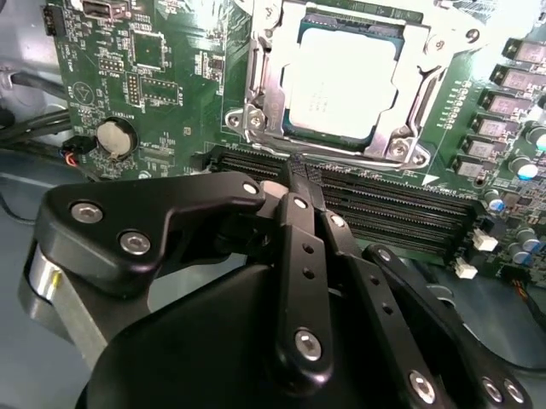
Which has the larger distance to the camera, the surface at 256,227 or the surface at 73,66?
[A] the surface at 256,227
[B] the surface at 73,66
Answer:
B
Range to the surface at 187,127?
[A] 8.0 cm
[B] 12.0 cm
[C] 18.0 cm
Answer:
C
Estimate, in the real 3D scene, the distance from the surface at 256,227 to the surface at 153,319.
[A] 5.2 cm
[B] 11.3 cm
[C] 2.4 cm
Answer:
A
